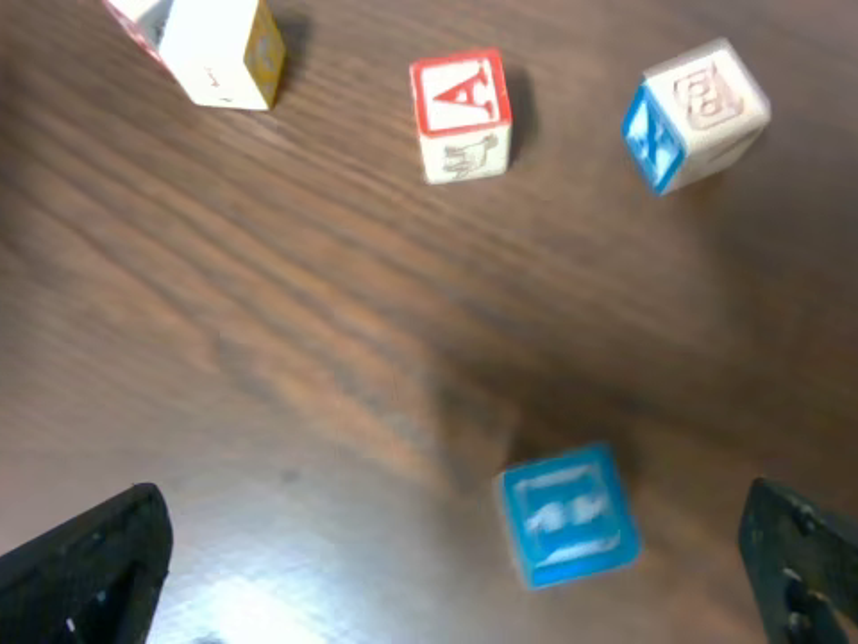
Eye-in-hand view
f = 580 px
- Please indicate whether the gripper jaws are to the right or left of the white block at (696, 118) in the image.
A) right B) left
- B) left
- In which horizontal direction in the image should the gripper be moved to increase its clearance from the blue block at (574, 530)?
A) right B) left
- B) left
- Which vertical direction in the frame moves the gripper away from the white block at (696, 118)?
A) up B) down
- B) down
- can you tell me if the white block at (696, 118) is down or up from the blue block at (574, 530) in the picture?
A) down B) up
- B) up
